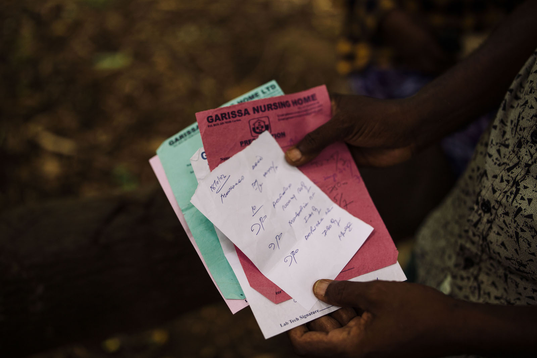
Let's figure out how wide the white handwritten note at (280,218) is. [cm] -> roughly 10.3 centimetres
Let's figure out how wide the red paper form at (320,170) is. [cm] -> roughly 16.9 centimetres
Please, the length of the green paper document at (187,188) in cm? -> roughly 20.4 centimetres
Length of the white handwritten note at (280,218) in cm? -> roughly 16.9 centimetres
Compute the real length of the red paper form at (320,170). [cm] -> roughly 24.3 centimetres
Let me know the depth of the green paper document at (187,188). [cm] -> roughly 38.4 centimetres
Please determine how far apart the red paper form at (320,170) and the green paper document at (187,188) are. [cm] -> roughly 15.2 centimetres
